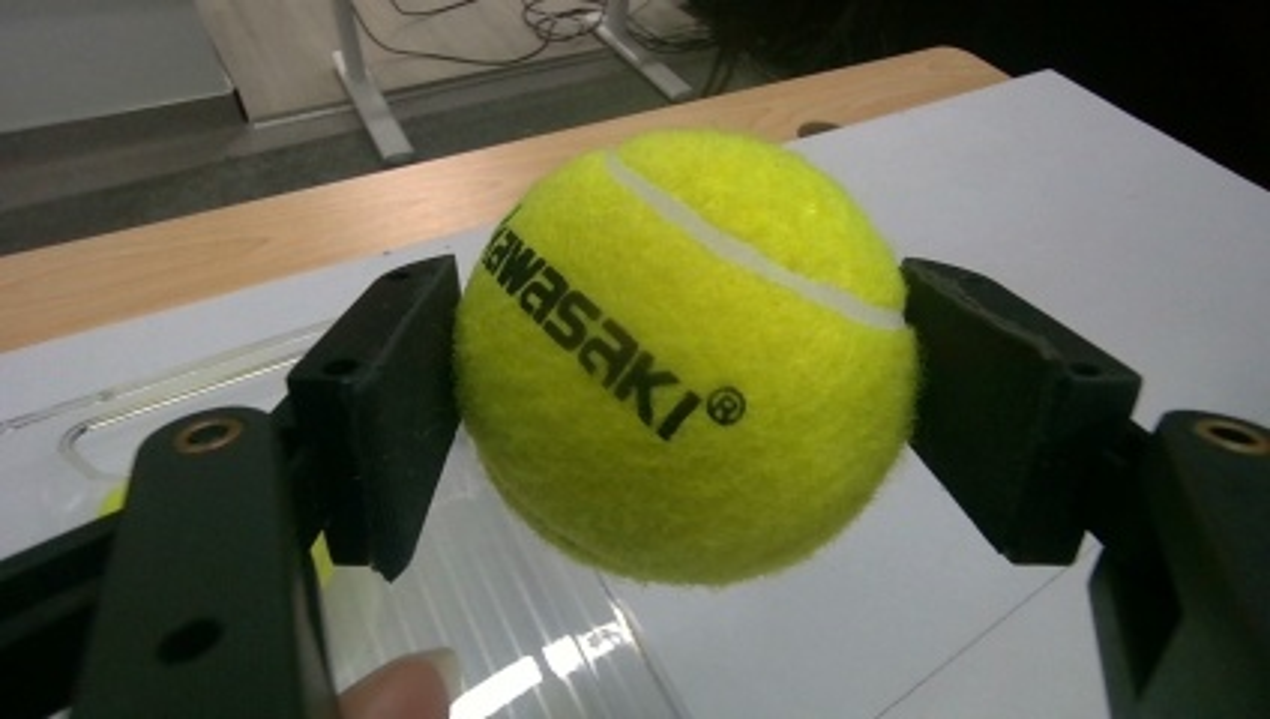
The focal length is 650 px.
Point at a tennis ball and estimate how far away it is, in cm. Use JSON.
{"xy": [684, 349], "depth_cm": 8.2}
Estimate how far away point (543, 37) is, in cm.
195.8
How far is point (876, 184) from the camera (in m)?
0.438
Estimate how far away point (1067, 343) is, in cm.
8.0
